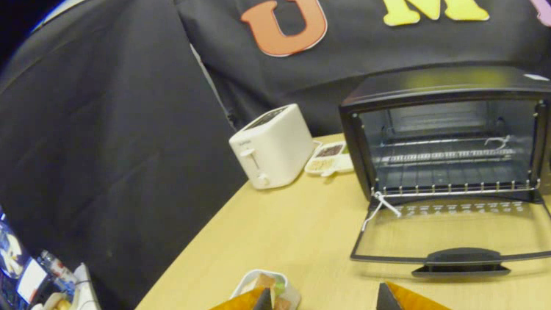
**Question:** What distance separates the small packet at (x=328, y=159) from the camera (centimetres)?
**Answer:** 59.5 centimetres.

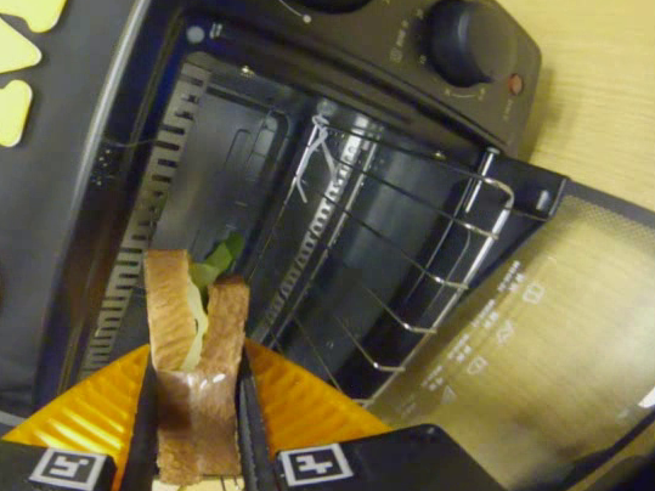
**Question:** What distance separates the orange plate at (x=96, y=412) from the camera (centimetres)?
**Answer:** 8.7 centimetres.

